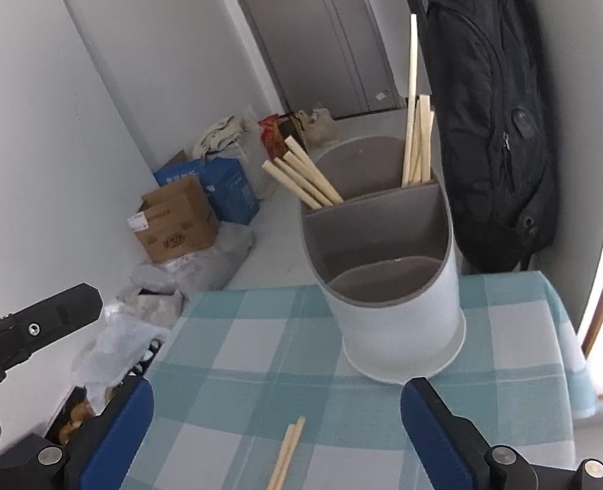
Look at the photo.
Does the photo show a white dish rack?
No.

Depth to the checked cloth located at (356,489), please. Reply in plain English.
From where the picture was taken, the checked cloth located at (356,489) is about 21.5 cm away.

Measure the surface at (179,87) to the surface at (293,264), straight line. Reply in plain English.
distance from the surface at (179,87) to the surface at (293,264) is roughly 113.7 cm

